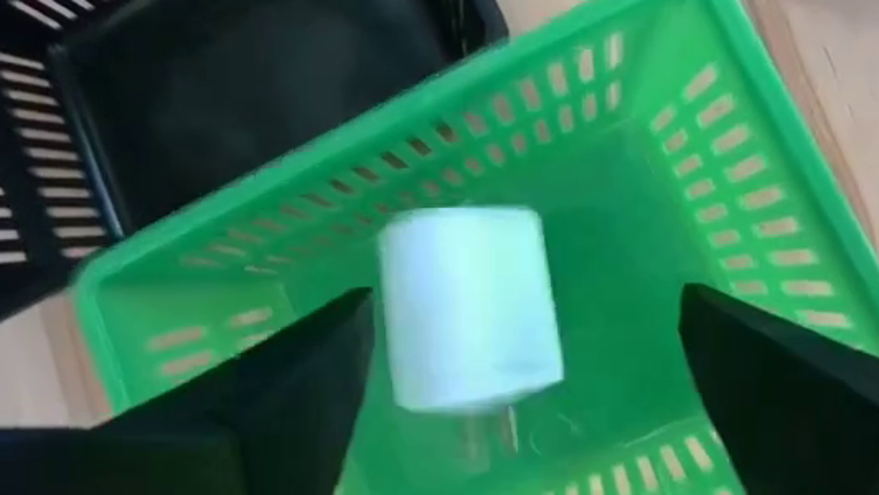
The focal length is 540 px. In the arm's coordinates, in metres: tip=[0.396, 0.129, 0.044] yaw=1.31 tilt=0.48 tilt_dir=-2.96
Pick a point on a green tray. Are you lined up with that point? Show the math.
Green tray: pixel (739, 193)
Where the gripper would land: (554, 305)
Error right in the picture ~ 0.044 m
Error up in the picture ~ 0.026 m
Picture right, in the arm's axes = (cos(yaw), sin(yaw)) = (cos(1.31), sin(1.31)) = (0.258, 0.966)
Picture up, in the arm's axes = (-sin(yaw), cos(yaw)) = (-0.966, 0.258)
Move = error right * picture right + error up * picture up = 0.044 * (0.258, 0.966) + 0.026 * (-0.966, 0.258) = (-0.014, 0.049) m
Target = tip + move = (0.396, 0.129) + (-0.014, 0.049) = (0.382, 0.178) m
Distance to move = sqrt((-0.014)**2 + 0.049**2) = 0.051 m
Lined up (within 0.02 m)? 0.051 >= 0.02, so no
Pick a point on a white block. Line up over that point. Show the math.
White block: pixel (465, 311)
Where the gripper would land: (554, 305)
Error right in the picture ~ -0.019 m
Error up in the picture ~ -0.001 m
Picture right, in the arm's axes = (cos(yaw), sin(yaw)) = (cos(1.31), sin(1.31)) = (0.258, 0.966)
Picture up, in the arm's axes = (-sin(yaw), cos(yaw)) = (-0.966, 0.258)
Move = error right * picture right + error up * picture up = -0.019 * (0.258, 0.966) + (-0.001) * (-0.966, 0.258) = (-0.004, -0.019) m
Target = tip + move = (0.396, 0.129) + (-0.004, -0.019) = (0.392, 0.110) m
Distance to move = sqrt((-0.004)**2 + (-0.019)**2) = 0.019 m
Lined up to begin with (within 0.02 m)? 0.019 < 0.02, so yes
